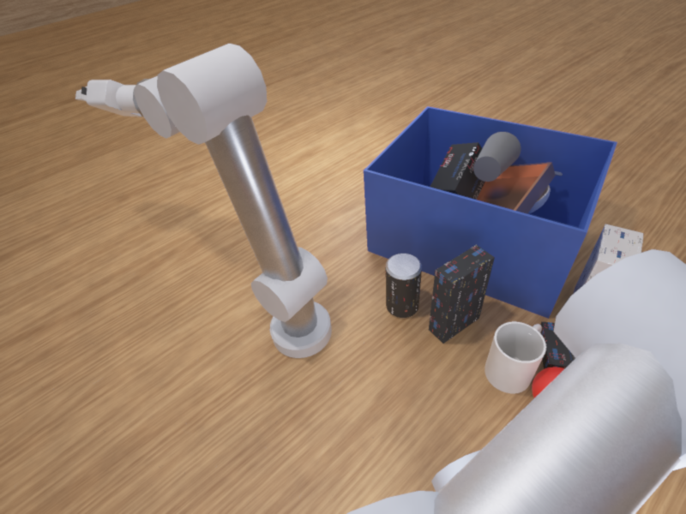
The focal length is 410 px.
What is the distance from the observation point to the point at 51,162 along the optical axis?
4.546 ft

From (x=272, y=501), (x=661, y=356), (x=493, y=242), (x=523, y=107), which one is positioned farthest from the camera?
(x=523, y=107)

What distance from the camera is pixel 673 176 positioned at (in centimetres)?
106.8

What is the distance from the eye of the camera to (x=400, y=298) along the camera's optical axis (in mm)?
773

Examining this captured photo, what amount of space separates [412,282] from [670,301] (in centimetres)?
48.7

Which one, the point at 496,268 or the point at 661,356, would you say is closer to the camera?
the point at 661,356

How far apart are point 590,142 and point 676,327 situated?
701mm

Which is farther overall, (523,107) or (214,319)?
(523,107)

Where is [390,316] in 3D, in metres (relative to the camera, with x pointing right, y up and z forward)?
(0.095, -0.119, 0.825)

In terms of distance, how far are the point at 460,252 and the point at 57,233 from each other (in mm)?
1039

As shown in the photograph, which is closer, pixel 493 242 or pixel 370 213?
pixel 493 242

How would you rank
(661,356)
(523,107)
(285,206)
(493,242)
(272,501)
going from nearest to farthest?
(661,356), (272,501), (493,242), (285,206), (523,107)

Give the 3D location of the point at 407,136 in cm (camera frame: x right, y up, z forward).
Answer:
(14.5, 27.0, 92.7)

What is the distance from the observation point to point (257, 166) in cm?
55.3

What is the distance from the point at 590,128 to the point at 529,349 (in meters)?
0.912

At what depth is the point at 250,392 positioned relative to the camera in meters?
0.732

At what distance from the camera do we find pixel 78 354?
2.691 ft

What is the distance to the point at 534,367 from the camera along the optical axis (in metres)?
0.640

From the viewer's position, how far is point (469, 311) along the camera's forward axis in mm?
755

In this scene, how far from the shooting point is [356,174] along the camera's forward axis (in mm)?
1192

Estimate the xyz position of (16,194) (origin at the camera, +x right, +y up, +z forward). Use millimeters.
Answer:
(-995, 192, 1261)

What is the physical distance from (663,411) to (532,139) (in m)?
0.766

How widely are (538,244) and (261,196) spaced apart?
0.465 m
